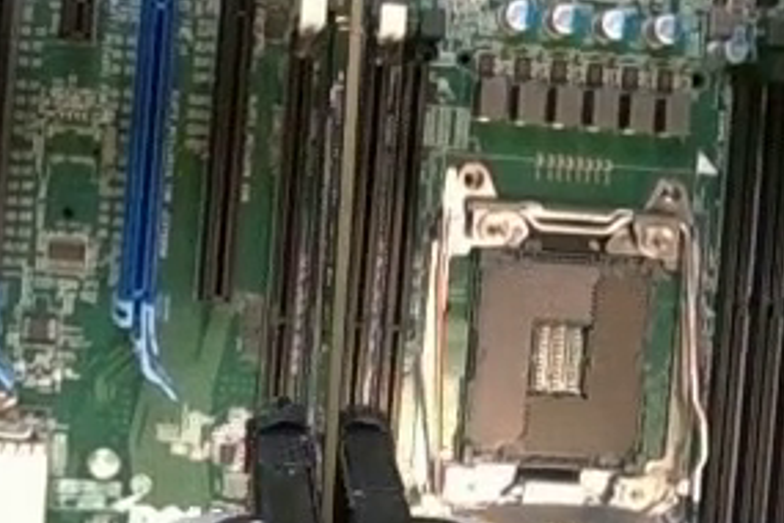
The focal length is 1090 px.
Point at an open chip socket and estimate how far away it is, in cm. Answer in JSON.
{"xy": [554, 350], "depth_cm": 29.5}
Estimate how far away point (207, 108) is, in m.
0.287
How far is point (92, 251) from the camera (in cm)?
28.6
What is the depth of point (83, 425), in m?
0.286
